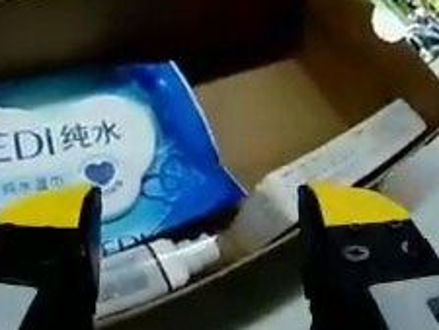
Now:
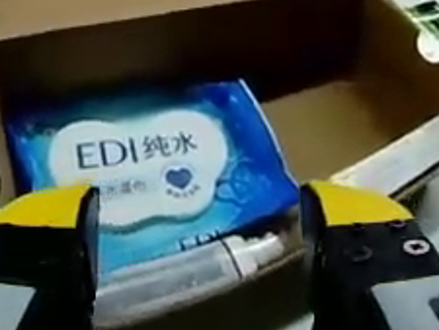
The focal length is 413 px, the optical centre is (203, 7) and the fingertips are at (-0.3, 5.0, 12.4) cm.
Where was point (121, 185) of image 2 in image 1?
[35, 181]
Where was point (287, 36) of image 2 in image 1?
[224, 11]
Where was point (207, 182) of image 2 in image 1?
[132, 177]
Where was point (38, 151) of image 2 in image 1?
out of view
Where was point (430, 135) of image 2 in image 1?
[387, 123]
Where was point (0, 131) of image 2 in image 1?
out of view
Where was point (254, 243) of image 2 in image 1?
[185, 246]
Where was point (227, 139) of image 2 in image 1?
[155, 128]
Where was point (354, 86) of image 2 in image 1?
[300, 68]
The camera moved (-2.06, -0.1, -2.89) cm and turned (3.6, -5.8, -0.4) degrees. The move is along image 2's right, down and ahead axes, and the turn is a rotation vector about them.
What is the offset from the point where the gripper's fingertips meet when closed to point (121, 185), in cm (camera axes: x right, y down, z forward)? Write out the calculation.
Same point in image 1: (35, 181)
Lens distortion: too large to triangulate
Depth ≈ 21.9 cm
Right of the camera ≈ -4.7 cm
Down from the camera ≈ 10.3 cm
Offset = (right, down, depth) - fingertips = (-4.7, 10.3, 21.9) - (-0.3, 5.0, 12.4) = (-4.4, 5.3, 9.5) cm
Between the fingers? no
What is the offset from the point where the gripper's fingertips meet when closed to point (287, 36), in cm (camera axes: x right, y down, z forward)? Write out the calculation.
Same point in image 1: (224, 11)
Lens distortion: too large to triangulate
Depth ≈ 30.5 cm
Right of the camera ≈ 6.4 cm
Down from the camera ≈ 2.2 cm
Offset = (right, down, depth) - fingertips = (6.4, 2.2, 30.5) - (-0.3, 5.0, 12.4) = (6.7, -2.8, 18.1) cm
Between the fingers? no
